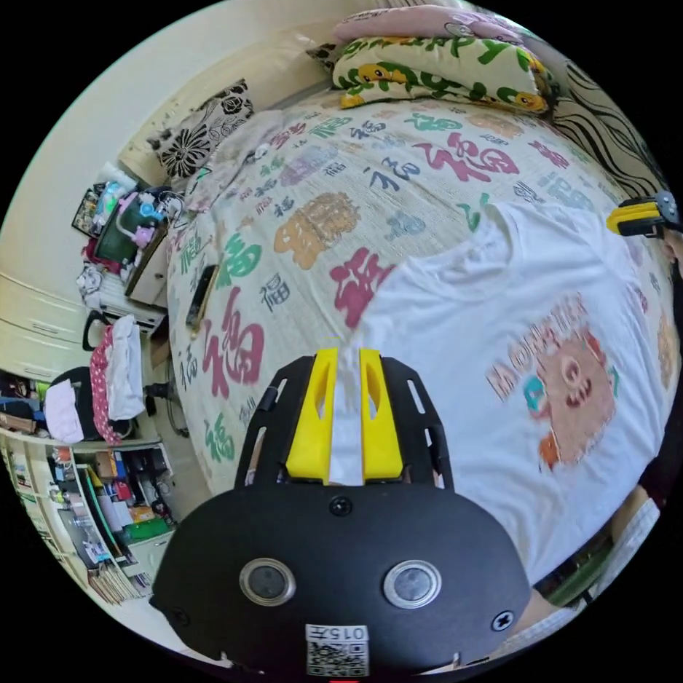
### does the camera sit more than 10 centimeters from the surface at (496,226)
yep

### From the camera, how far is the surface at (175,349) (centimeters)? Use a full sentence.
Relative to the camera, the surface at (175,349) sits at a depth of 48.6 centimeters.

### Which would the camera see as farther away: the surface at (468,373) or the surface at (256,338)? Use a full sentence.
For the surface at (468,373) versus the surface at (256,338), the deeper object is the surface at (256,338).

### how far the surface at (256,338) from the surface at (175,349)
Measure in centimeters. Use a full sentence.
As the crow flies, the surface at (256,338) to the surface at (175,349) is 35.8 centimeters.

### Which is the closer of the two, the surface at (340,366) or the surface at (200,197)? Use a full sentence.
In the depth comparison of the surface at (340,366) and the surface at (200,197), the closer one is the surface at (340,366).

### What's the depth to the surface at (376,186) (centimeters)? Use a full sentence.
Looking through the camera, the surface at (376,186) is about 33.0 centimeters away.

